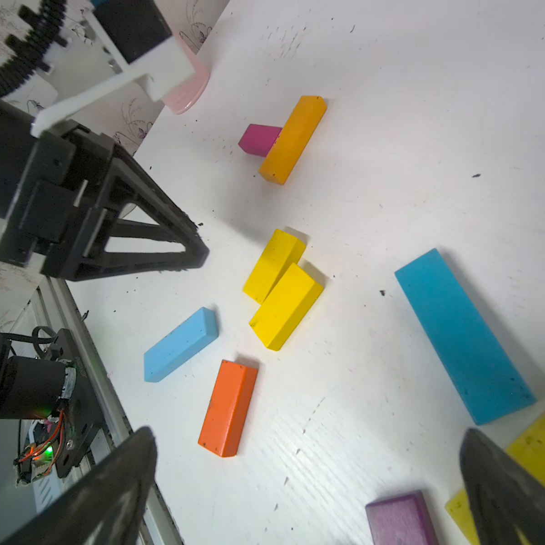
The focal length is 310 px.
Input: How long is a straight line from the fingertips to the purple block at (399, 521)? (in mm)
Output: 99 millimeters.
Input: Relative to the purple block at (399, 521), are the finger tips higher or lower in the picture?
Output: Higher.
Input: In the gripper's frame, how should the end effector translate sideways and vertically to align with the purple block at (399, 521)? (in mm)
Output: Right by 49 millimeters, down by 84 millimeters.
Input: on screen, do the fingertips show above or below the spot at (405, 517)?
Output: Above.
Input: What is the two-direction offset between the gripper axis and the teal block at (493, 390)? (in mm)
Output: Right by 94 millimeters, down by 28 millimeters.
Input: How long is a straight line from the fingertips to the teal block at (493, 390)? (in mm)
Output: 109 millimeters.
